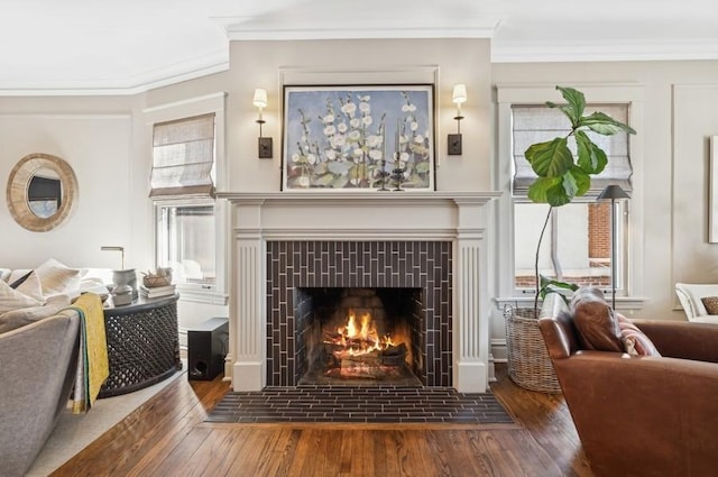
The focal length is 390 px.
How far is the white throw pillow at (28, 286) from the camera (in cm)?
237.1
